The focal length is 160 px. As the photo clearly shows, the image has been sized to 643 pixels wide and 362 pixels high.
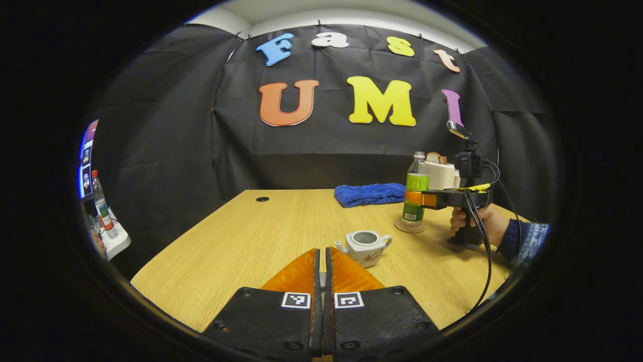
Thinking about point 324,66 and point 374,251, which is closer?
point 374,251

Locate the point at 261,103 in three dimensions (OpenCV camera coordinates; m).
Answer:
(-0.286, -0.440, 0.644)

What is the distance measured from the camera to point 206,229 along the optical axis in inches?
12.42

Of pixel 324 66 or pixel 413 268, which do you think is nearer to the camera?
pixel 413 268

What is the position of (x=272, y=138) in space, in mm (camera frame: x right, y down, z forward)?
(-219, -233, 668)

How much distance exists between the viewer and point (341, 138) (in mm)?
658

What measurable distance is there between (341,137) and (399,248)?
21.34 inches

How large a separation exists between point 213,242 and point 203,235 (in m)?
0.052

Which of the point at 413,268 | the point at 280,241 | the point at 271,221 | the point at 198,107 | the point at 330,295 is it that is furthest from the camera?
the point at 198,107

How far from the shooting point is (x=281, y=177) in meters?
0.707

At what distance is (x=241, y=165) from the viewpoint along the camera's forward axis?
704mm

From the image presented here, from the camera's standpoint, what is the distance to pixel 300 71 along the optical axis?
61.5 cm

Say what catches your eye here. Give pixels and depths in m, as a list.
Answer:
- bottle (416, 188): 0.316 m
- wooden table (241, 236): 0.310 m
- white teapot (365, 246): 0.214 m

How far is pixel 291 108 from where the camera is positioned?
648 mm

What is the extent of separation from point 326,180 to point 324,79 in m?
0.555

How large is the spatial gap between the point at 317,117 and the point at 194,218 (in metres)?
0.772

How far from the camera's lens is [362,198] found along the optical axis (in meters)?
0.513

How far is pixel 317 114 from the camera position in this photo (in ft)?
2.123
